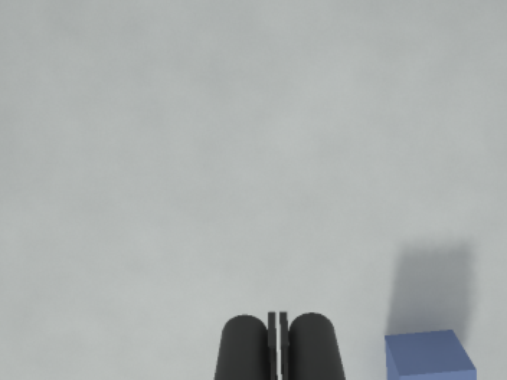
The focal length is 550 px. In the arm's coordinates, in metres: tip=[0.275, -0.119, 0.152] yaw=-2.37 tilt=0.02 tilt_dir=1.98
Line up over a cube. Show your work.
Cube: pixel (434, 374)
Spot straight below the gripper: (276, 179)
Error right in the image ≈ 0.072 m
Error up in the image ≈ -0.087 m
Image right, in the arm's axes = (cos(yaw), sin(yaw)) = (cos(-2.37), sin(-2.37)) = (-0.717, -0.697)
Image up, in the arm's axes = (-sin(yaw), cos(yaw)) = (0.697, -0.717)
Move = error right * image right + error up * image up = 0.072 * (-0.717, -0.697) + (-0.087) * (0.697, -0.717) = (-0.112, 0.012) m
New position = tip + move = (0.275, -0.119) + (-0.112, 0.012) = (0.163, -0.107) m
Length of the move = sqrt((-0.112)^2 + 0.012^2) = 0.113 m
Lined up already (within 0.02 m)? 0.113 >= 0.02, so no
